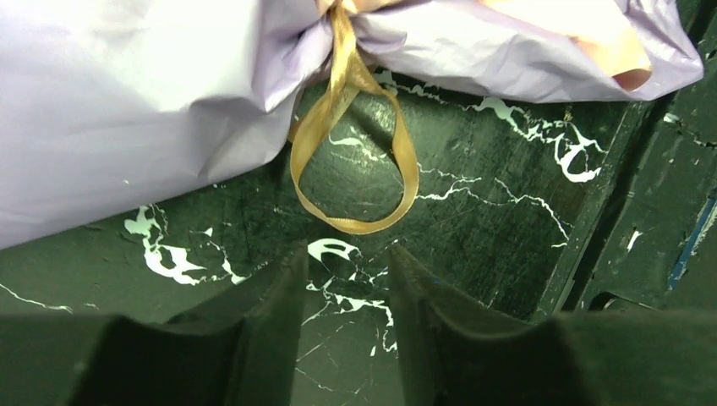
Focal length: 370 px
Q1. If the gathered wrapping paper @ (x=150, y=85) gets towed away from the middle of the image, which side goes first, right or left?
A1. Left

Q2. If the gathered wrapping paper @ (x=150, y=85) gets towed away from the middle of the image, which side goes last, right or left?
A2. Right

